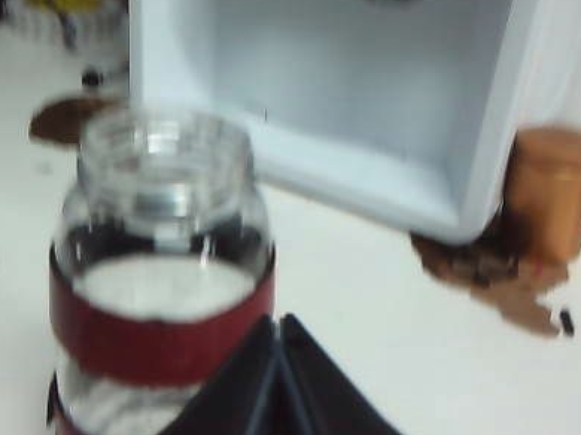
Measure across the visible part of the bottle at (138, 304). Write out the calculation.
Actual size ≈ 5.9 cm
Endpoints: (51, 304), (271, 304)
Apparent size = 271 − 51 = 220 px
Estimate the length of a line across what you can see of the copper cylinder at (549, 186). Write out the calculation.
Actual size ≈ 7.4 cm
Endpoints: (533, 257), (564, 128)
Apparent size = √((564 − 533)² + (257 − 128)²) = 133 px
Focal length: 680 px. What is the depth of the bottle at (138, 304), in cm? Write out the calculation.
Distance = focal length × actual size / apparent size = 680 × 5.9 / 220 = 18.2 cm
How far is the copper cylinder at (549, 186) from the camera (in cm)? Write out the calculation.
Distance = focal length × actual size / apparent size = 680 × 7.4 / 133 = 37.8 cm
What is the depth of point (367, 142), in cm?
44.2
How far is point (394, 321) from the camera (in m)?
0.326
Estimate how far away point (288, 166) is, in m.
0.426
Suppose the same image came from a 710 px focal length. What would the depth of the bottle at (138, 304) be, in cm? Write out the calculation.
Distance = focal length × actual size / apparent size = 710 × 5.9 / 220 = 19.0 cm
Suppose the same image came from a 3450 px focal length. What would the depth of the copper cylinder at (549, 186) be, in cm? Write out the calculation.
Distance = focal length × actual size / apparent size = 3450 × 7.4 / 133 = 192.0 cm
